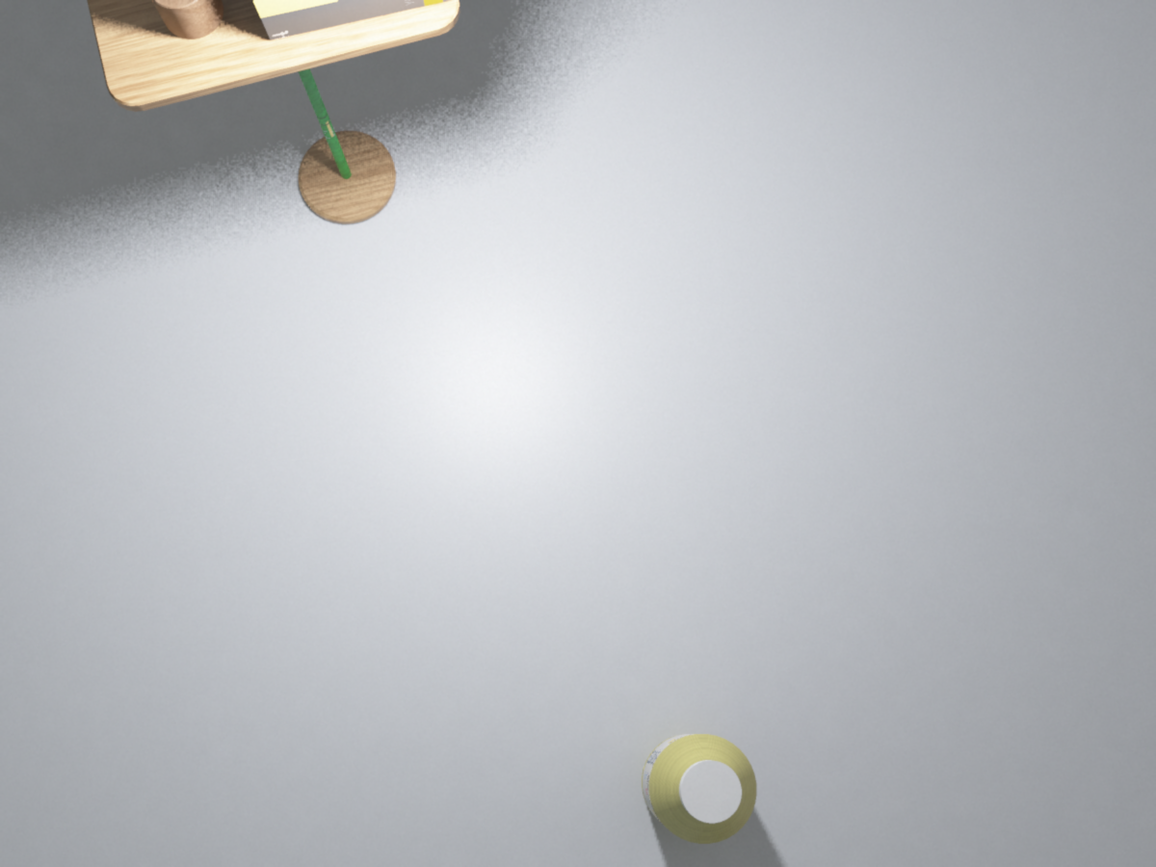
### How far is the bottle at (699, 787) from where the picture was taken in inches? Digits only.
27.3

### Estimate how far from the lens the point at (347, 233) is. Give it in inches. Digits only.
35.6

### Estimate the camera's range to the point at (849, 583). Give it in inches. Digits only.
33.7

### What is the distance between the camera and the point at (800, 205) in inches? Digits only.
35.8

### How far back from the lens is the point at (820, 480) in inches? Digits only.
34.3

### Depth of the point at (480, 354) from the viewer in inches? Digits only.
34.9

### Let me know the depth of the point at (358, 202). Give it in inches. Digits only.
35.4

